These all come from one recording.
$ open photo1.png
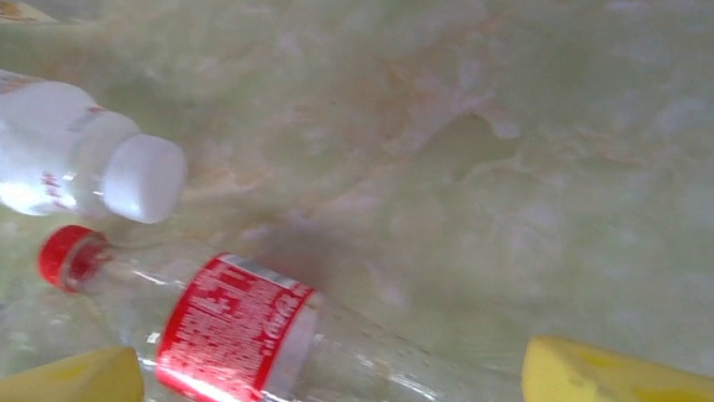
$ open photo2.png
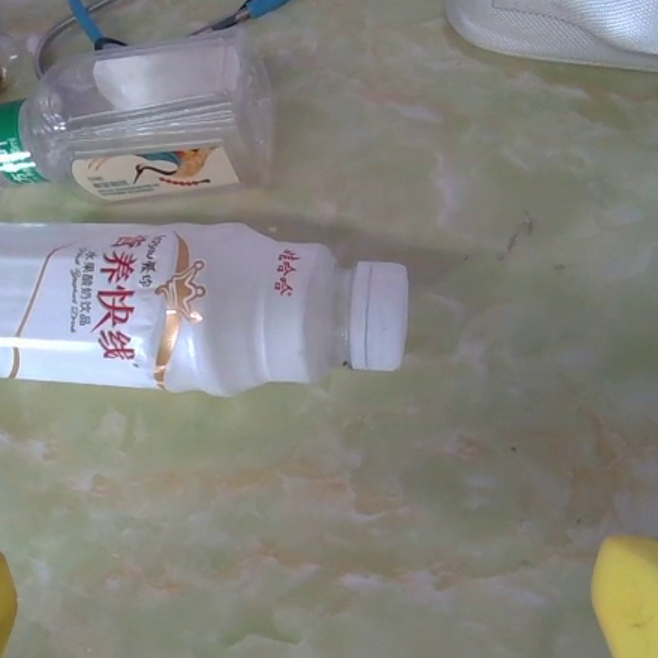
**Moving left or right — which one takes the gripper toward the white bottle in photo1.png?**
left

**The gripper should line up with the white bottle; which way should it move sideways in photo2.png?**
left

